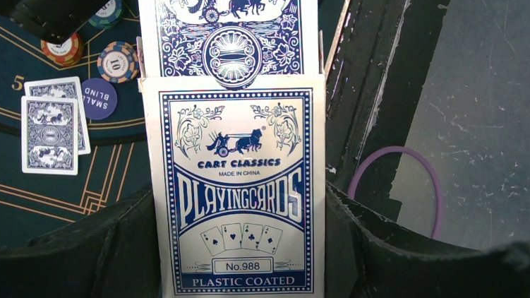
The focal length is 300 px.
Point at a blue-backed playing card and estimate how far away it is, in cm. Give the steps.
Position in the image: (49, 114)
Edges: (49, 97), (49, 174)
Apparent span = 174 - 97 = 77 px
Physical span ≈ 8.8 cm
Depth = focal length × physical span / apparent span = 300 × 8.8 / 77 = 34.3 cm
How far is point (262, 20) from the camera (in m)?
0.108
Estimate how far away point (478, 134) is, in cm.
36.2
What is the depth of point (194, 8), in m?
0.107
